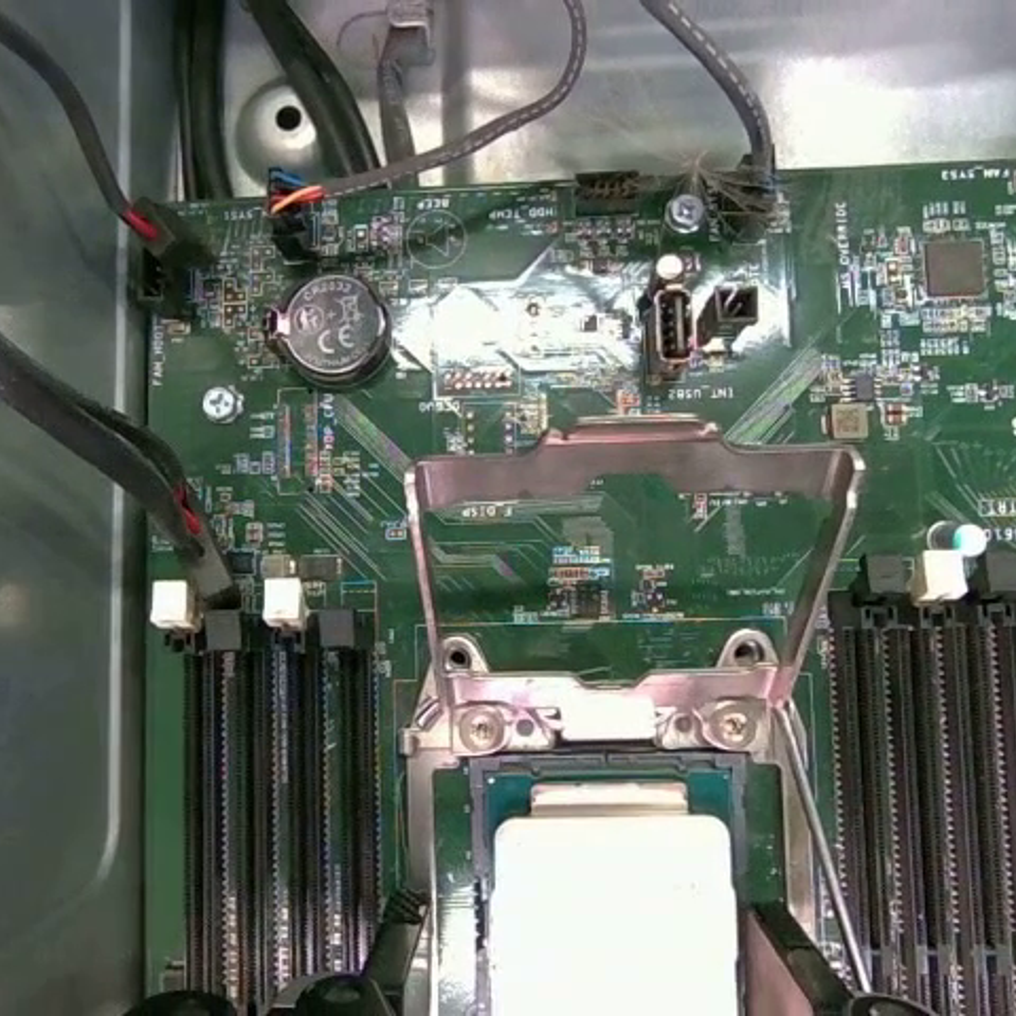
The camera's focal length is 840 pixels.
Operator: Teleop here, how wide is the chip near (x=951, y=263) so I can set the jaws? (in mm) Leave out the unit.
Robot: 11
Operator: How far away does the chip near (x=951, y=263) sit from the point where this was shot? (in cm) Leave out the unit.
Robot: 16.3
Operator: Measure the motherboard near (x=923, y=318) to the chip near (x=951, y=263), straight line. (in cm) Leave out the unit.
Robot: 1.2
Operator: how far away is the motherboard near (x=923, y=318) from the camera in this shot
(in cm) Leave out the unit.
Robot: 16.4
